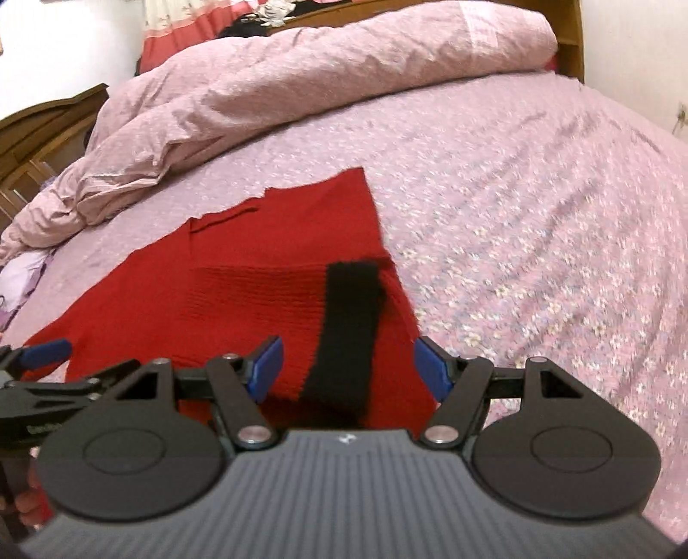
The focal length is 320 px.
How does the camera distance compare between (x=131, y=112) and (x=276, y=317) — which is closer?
(x=276, y=317)

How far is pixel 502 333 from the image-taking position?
200 mm

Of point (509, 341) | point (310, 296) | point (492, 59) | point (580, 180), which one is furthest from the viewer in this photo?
point (492, 59)

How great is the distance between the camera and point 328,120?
603 millimetres

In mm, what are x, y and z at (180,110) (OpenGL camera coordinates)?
(-382, 349, -596)

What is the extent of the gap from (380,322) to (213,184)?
1.552 ft

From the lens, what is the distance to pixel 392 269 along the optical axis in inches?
9.99

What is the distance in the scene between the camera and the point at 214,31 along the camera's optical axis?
6.153 ft

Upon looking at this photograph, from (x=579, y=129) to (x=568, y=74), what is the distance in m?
1.797

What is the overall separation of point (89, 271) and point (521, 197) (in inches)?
28.72

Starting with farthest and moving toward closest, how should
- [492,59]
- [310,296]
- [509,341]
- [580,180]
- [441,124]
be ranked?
[492,59], [441,124], [580,180], [310,296], [509,341]

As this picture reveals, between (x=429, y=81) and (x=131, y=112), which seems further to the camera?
(x=131, y=112)

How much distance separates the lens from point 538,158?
0.325 meters

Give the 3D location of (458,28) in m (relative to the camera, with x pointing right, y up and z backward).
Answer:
(0.265, 0.567, -0.582)

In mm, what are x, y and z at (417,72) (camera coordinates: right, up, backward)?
(151, 415, -592)

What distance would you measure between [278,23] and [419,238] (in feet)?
7.583

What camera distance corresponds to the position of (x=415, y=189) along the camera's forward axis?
0.349m

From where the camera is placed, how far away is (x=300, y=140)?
570 mm

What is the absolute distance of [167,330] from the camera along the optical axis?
0.283m

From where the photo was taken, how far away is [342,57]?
576 mm

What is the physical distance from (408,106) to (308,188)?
309 millimetres

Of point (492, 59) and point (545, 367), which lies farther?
point (492, 59)

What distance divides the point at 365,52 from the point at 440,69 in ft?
0.553
